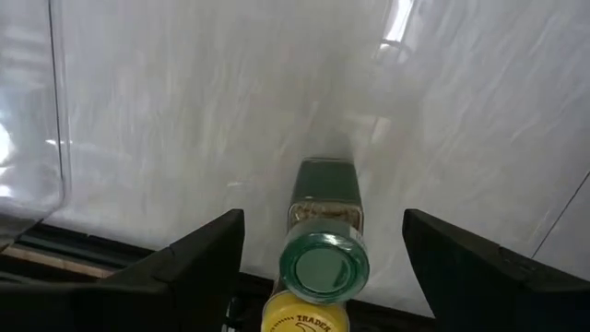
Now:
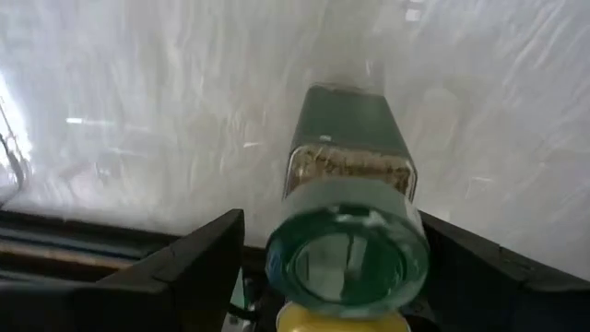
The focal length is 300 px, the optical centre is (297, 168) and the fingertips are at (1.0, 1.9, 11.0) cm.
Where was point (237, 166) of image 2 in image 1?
[239, 206]
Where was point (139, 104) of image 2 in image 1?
[174, 155]
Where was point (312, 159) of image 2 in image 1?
[302, 210]
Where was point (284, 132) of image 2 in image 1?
[278, 185]
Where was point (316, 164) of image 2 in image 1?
[304, 213]
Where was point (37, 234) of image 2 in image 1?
[58, 244]
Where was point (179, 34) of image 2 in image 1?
[214, 111]
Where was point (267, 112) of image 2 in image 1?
[267, 169]
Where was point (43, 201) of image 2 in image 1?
[74, 217]
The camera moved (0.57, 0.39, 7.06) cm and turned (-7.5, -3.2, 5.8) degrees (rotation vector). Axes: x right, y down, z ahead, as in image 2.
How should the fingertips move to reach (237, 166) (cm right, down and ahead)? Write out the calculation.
Match in image 1: (239, 206)
Lens distortion: small
Without the rotation = (239, 206) rotated by (7.5, 3.2, -5.8) degrees = (259, 171)
Parallax in x = 259 - 237 = 22 px
Pixels from centre = 259 - 297 = -38 px
Depth = (focal length * move right - pixels from centre * move ahead) / parallax = (300 * 0.57 - (-38) * 7.06) / 22 = (171 - (-268.28)) / 22 = 439.28 / 22 = 20.0 cm
Right of the camera = (x - centre x) * depth / focal length = (237 - 297) * 20.0 / 300 = -4.0 cm
Down from the camera = (y - centre y) * depth / focal length = (166 - 168) * 20.0 / 300 = -0.1 cm
Offset = (right, down, depth) - fingertips = (-4.0, -0.1, 20.0) - (1.0, 1.9, 11.0) = (-5.0, -2.0, 9.0) cm
Between the fingers? no
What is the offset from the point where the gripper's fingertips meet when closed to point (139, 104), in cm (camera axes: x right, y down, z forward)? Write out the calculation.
Match in image 1: (174, 155)
Lens distortion: small
Without the rotation = (174, 155) rotated by (7.5, 3.2, -5.8) degrees = (189, 128)
Parallax in x = 189 - 139 = 50 px
Pixels from centre = 189 - 297 = -108 px
Depth = (focal length * move right - pixels from centre * move ahead) / parallax = (300 * 0.57 - (-108) * 7.06) / 50 = (171 - (-762.48)) / 50 = 933.48 / 50 = 18.7 cm
Right of the camera ≈ -10.0 cm
Down from the camera ≈ -4.0 cm
Offset = (right, down, depth) - fingertips = (-10.0, -4.0, 18.7) - (1.0, 1.9, 11.0) = (-11.0, -5.9, 7.7) cm
Between the fingers? no
